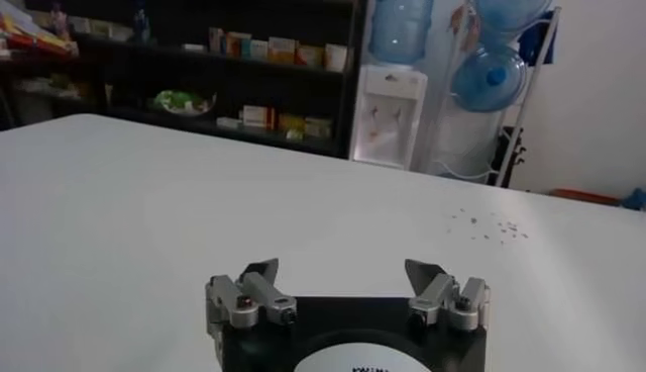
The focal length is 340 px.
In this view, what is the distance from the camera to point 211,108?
198.5 centimetres

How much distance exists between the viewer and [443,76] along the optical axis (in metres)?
1.620

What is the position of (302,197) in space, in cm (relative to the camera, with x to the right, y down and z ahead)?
(-3.7, 1.2, 51.1)

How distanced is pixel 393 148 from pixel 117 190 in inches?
50.16

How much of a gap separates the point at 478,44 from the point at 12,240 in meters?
1.590

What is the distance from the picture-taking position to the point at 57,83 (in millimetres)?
2171

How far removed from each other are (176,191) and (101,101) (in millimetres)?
1703

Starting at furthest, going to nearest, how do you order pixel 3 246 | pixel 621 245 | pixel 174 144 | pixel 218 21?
pixel 218 21
pixel 174 144
pixel 621 245
pixel 3 246

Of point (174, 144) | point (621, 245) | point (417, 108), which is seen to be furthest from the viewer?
point (417, 108)

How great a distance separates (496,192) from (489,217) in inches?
4.24

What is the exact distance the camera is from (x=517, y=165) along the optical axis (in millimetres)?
1764

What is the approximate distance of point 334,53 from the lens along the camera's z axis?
1556 millimetres

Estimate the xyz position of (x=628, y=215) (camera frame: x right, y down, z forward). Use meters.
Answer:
(0.511, 0.044, 0.562)

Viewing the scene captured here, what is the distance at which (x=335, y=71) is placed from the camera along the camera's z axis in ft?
5.155

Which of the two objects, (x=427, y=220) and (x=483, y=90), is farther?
(x=483, y=90)

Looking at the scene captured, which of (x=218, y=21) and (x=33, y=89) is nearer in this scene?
(x=218, y=21)

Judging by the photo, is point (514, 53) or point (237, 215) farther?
point (514, 53)

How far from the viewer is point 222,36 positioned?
1.817 m

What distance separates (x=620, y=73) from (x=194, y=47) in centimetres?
213.7

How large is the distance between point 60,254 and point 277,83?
5.493ft

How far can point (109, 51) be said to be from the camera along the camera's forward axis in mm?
2010

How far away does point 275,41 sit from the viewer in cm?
172.1

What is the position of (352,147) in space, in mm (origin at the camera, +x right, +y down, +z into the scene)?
(123, -202, 1587)
